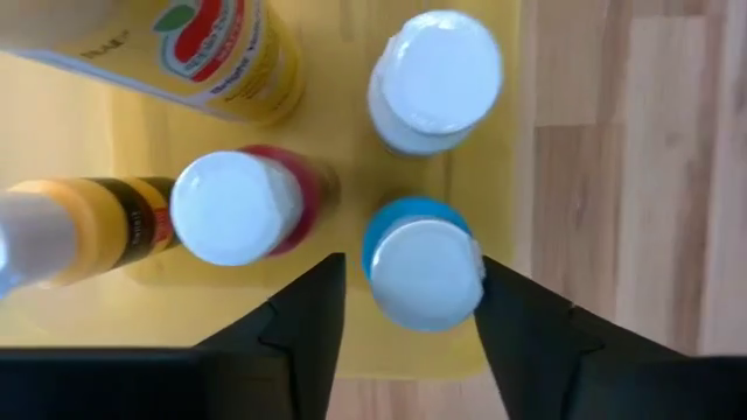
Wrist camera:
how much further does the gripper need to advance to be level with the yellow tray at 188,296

7.0 centimetres

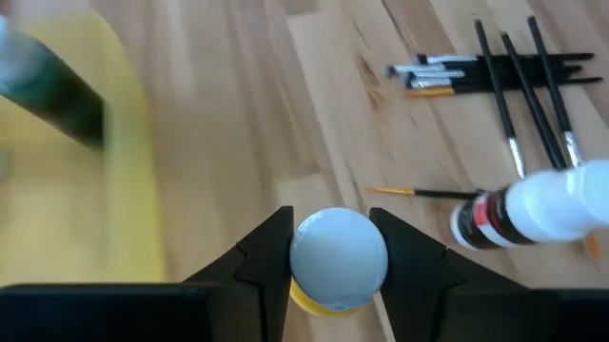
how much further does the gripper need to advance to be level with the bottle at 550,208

2.3 centimetres

